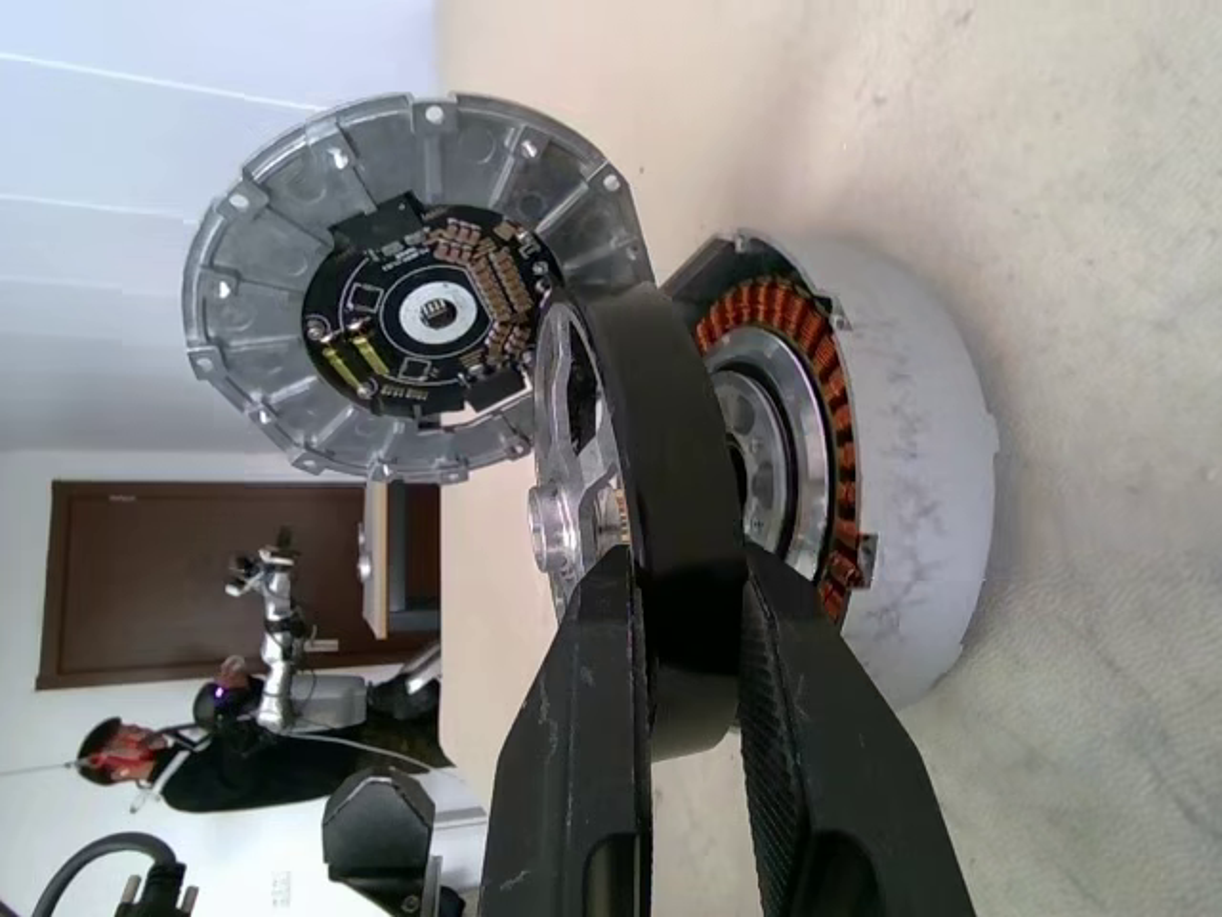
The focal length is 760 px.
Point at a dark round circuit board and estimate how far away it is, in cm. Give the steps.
Position in the image: (426, 297)
Edge pixels: (315, 273), (531, 344)
Span in pixels = sqrt((531 - 315)^2 + (344 - 273)^2) = 227 px
Actual span: about 4.8 cm
Distance from the camera = focal length * actual span / span in pixels = 760 * 4.8 / 227 = 16.1 cm
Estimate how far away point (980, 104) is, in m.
0.119
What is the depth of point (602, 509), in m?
0.133
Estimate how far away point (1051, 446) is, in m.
0.106
